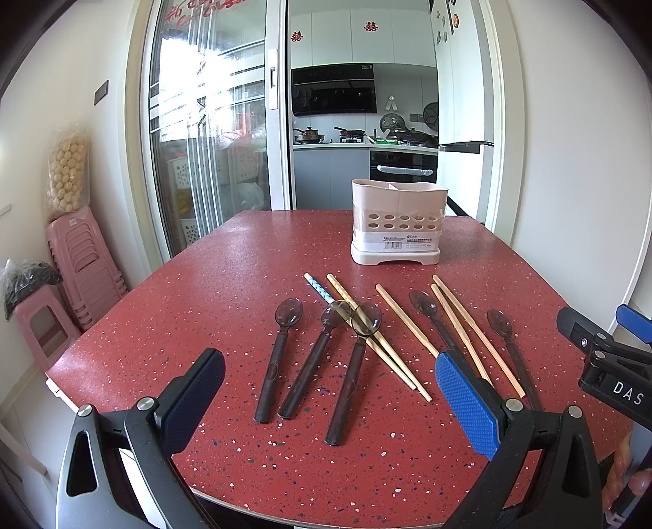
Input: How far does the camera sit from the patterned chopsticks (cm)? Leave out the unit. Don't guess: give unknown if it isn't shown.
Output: 34
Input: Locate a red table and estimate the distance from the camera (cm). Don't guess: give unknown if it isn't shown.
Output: x=204, y=285, 37 cm
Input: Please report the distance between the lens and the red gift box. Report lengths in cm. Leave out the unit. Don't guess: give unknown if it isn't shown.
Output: unknown
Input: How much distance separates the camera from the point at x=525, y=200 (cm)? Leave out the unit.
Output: 52
